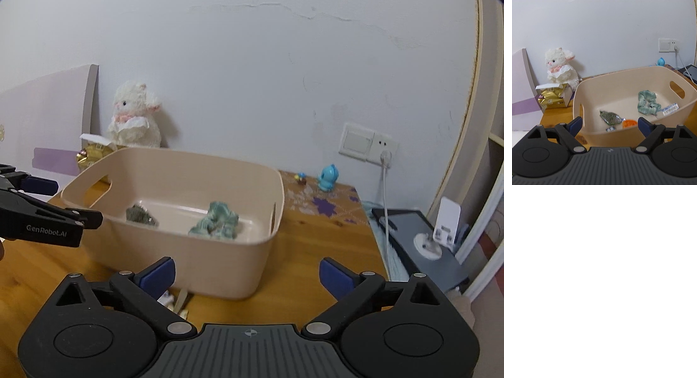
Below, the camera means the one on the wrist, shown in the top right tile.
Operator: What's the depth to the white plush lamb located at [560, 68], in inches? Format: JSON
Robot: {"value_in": 17.0}
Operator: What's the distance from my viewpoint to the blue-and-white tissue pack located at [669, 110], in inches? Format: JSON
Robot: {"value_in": 9.8}
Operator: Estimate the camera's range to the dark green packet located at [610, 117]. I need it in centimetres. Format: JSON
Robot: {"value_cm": 29.2}
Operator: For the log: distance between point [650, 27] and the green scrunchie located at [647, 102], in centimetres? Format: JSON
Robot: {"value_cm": 43.1}
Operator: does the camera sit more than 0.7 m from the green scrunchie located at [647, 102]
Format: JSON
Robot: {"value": false}
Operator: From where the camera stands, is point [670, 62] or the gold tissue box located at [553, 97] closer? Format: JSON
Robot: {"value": "gold tissue box located at [553, 97]"}
